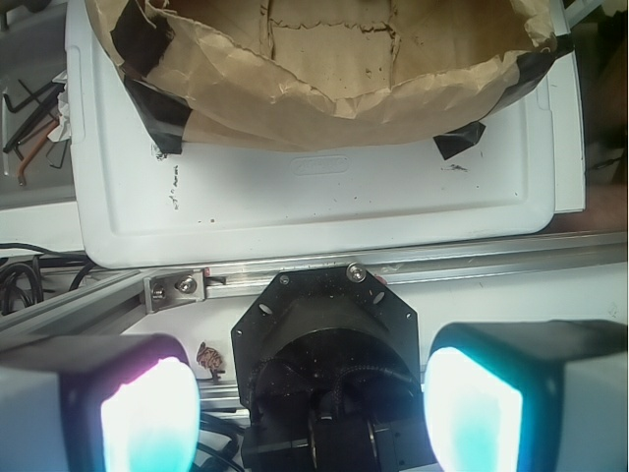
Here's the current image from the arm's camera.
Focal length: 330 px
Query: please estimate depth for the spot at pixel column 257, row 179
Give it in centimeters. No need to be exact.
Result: 28 cm
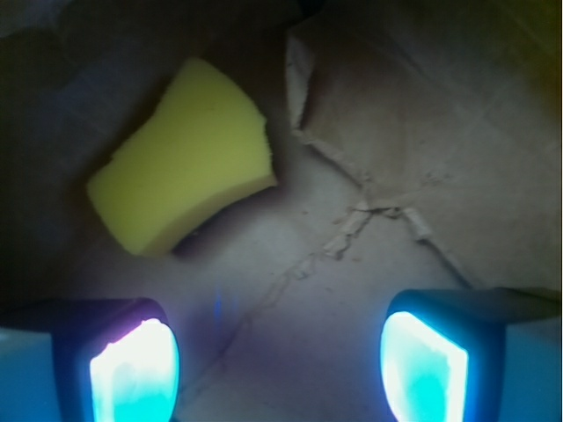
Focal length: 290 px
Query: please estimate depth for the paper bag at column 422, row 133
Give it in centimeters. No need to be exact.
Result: 11 cm
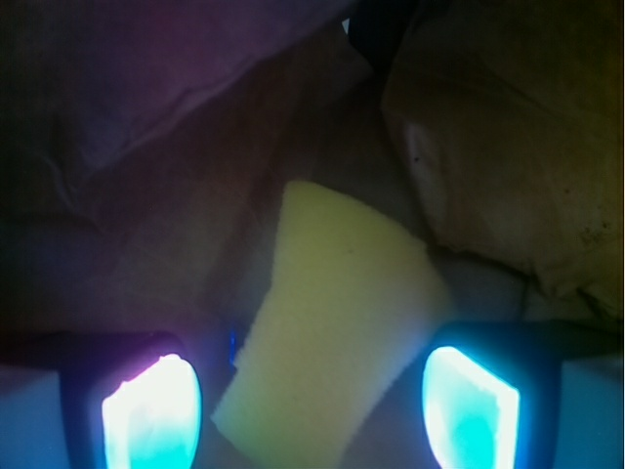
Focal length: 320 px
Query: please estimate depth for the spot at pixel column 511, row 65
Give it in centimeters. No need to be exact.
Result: 10 cm
